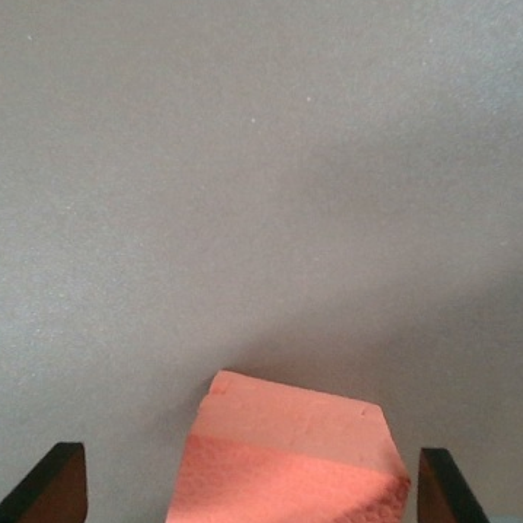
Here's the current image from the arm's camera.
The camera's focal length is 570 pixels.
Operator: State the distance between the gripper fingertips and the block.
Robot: It's 2.5 cm.
